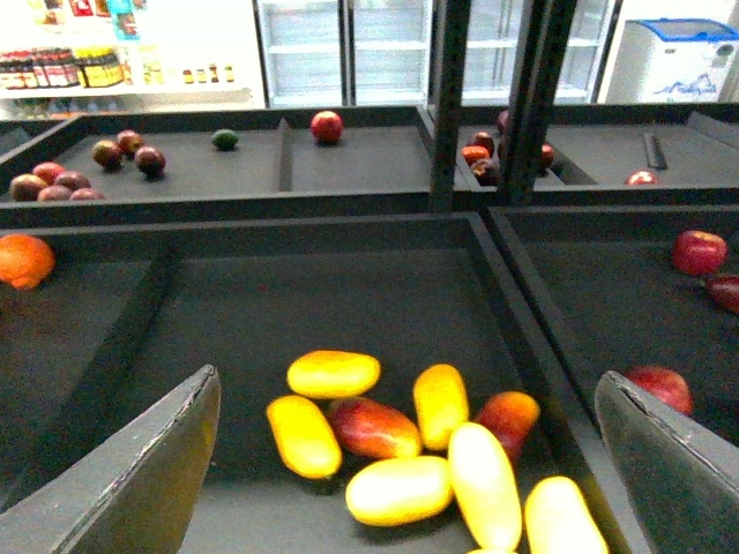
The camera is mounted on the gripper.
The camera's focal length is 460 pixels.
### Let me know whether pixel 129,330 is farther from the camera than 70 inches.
No.

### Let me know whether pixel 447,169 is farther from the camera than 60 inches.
No.

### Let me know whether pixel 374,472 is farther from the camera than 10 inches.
Yes.

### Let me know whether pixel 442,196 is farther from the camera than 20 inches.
Yes.

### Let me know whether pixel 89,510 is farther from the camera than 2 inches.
Yes.

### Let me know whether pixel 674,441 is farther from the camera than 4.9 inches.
No.

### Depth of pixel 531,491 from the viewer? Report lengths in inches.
~19.2 inches.

